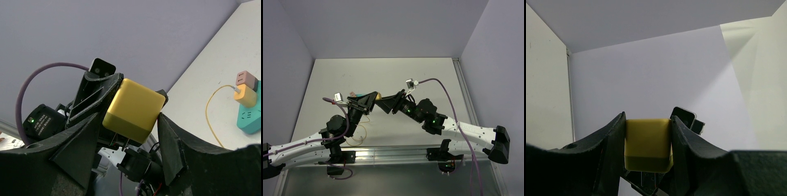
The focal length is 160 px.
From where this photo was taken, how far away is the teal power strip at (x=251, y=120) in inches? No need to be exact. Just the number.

14

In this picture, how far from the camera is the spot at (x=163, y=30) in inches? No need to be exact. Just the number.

27

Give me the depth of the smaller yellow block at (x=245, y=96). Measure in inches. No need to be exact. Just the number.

14

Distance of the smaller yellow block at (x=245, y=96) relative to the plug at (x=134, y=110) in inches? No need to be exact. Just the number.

14

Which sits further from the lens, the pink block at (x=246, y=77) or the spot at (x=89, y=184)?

spot at (x=89, y=184)

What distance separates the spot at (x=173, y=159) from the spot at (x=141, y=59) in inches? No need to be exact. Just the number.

25

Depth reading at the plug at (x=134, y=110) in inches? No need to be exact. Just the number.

5

